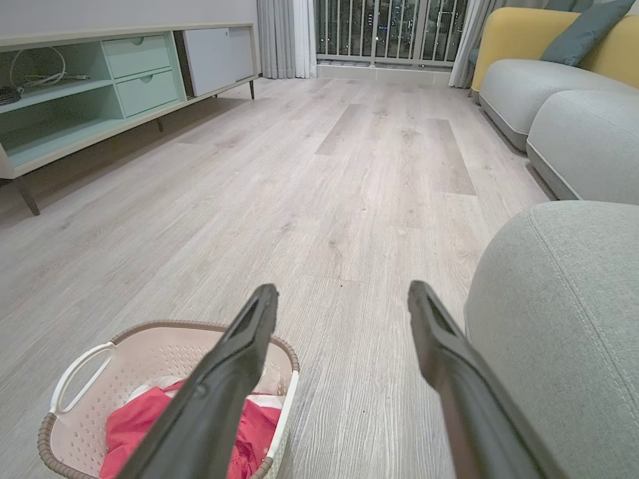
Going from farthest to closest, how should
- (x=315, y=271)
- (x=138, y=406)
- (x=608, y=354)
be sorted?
1. (x=315, y=271)
2. (x=138, y=406)
3. (x=608, y=354)

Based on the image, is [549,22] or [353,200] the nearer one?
[353,200]

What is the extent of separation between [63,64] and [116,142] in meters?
0.554

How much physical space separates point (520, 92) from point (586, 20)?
1.063 meters

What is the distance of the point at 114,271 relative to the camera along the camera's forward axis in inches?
36.10

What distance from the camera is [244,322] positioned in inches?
3.91

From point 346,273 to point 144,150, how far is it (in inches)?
54.64

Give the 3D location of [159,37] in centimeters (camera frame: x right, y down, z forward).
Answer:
(-74.9, -94.8, 157.1)

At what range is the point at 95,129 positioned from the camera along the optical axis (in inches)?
53.11

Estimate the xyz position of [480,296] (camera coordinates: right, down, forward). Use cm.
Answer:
(25.9, 9.2, 51.8)

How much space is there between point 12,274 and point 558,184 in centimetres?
176.3

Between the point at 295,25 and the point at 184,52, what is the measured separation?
2099mm

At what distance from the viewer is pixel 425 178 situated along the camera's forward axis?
1416mm

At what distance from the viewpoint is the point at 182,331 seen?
552 mm

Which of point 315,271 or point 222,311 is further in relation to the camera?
point 315,271

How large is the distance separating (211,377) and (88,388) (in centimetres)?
52.1

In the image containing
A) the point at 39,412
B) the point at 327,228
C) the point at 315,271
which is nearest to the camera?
the point at 39,412

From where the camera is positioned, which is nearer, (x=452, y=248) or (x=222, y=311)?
(x=222, y=311)

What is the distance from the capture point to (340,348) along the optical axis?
688 millimetres

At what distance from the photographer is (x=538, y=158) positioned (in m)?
1.376

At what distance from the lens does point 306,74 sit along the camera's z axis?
3691 mm

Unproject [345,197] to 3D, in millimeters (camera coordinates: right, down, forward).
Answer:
(100, -162, 1273)

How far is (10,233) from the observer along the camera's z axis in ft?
3.591
